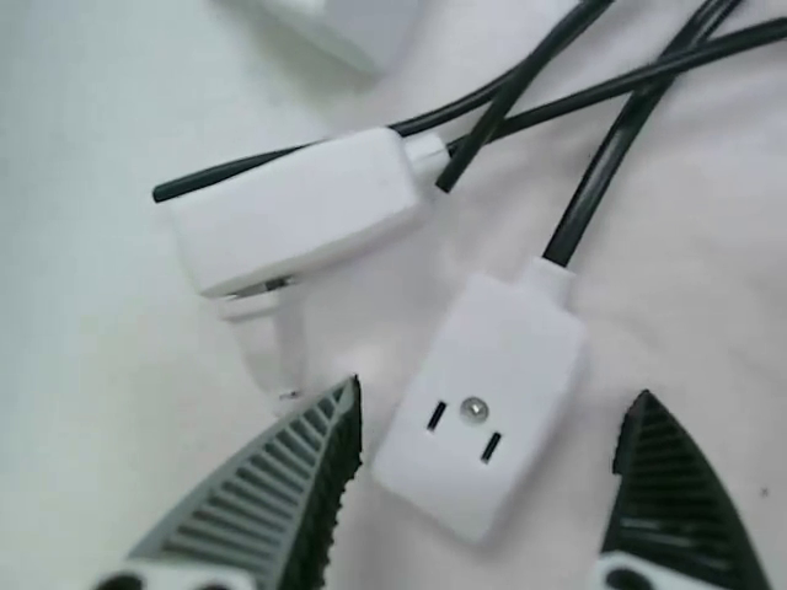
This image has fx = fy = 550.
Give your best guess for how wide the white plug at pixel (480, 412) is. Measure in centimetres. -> 2.7
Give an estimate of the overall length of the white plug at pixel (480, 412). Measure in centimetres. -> 5.5
